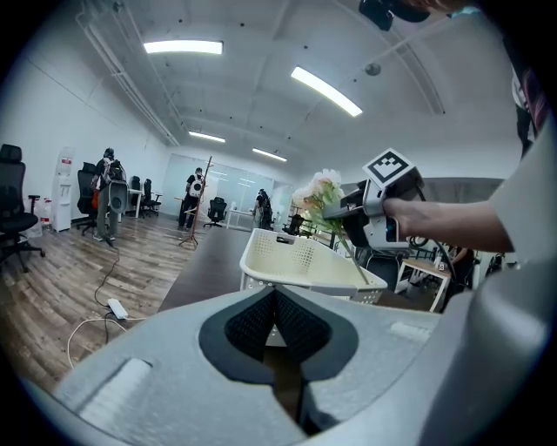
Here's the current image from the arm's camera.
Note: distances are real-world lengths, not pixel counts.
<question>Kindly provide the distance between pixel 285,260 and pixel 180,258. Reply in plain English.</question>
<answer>That's roughly 1.96 metres.</answer>
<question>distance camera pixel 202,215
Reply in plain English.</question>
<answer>Close to 4.43 metres.</answer>
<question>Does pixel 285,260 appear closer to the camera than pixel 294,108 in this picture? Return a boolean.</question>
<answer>true</answer>
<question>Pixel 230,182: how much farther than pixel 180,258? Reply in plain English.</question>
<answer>3.07 metres farther.</answer>
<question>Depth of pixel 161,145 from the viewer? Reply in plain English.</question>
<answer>Looks like 3.38 metres.</answer>
